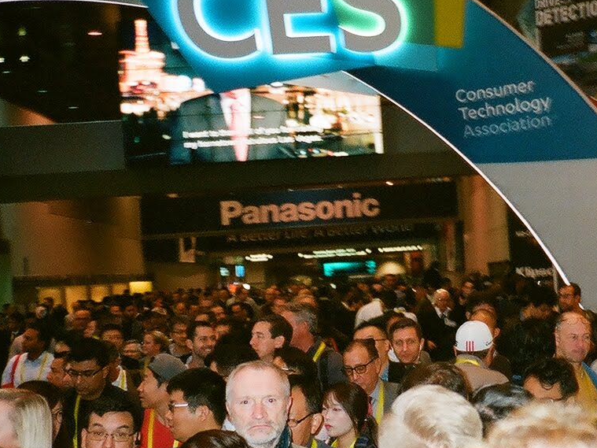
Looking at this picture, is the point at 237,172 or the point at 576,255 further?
the point at 237,172

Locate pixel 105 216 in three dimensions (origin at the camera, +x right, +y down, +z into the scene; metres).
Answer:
(-6.30, -0.25, 33.21)

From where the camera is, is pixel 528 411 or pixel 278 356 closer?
pixel 528 411

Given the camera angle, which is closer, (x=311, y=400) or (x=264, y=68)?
(x=311, y=400)

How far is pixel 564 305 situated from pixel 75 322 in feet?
19.9

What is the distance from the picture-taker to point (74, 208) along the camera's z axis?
98.8 feet

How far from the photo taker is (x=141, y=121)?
22.7 metres

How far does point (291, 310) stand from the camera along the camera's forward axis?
848cm

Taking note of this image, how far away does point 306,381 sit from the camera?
17.2ft

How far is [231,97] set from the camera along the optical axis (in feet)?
72.9

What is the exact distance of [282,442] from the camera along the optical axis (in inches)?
169

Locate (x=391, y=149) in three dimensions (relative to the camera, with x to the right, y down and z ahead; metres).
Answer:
(2.12, -1.69, 22.09)

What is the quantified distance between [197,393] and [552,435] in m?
3.55

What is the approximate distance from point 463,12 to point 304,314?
331 cm

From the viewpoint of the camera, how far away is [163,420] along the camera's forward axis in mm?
5877

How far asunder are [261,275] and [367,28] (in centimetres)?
2924

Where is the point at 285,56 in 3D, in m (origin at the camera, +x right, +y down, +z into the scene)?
(-0.11, -1.60, 9.42)

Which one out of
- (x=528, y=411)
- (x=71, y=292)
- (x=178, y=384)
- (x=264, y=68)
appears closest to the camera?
(x=528, y=411)

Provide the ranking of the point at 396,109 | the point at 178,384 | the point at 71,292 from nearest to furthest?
the point at 178,384
the point at 396,109
the point at 71,292

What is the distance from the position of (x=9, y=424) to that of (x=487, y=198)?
21.7 m

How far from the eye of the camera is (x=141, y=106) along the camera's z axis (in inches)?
891

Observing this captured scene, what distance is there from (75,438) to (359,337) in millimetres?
2064

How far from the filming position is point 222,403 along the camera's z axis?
5028 mm
